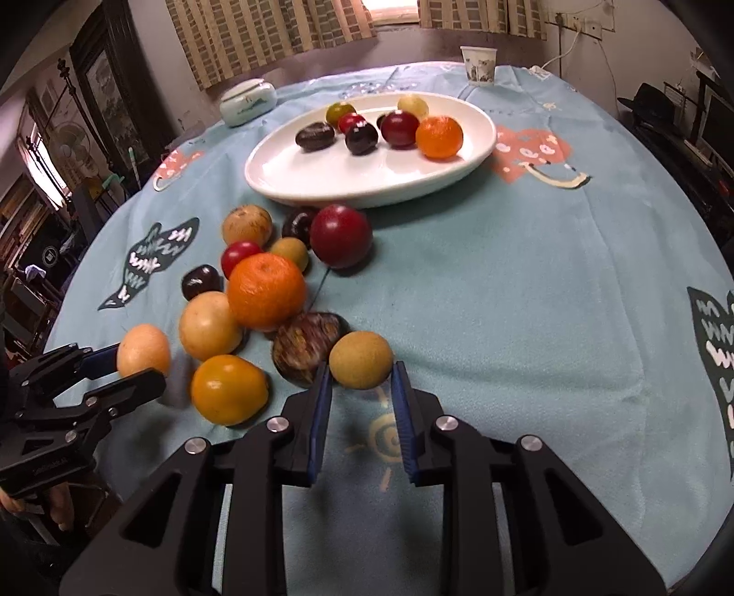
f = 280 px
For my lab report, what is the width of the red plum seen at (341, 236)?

Approximately 0.039 meters.

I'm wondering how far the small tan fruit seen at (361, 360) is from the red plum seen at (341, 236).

Approximately 0.083 meters.

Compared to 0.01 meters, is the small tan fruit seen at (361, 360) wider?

Yes.

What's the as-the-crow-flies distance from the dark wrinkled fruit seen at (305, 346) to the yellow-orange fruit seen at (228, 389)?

Approximately 0.044 meters.

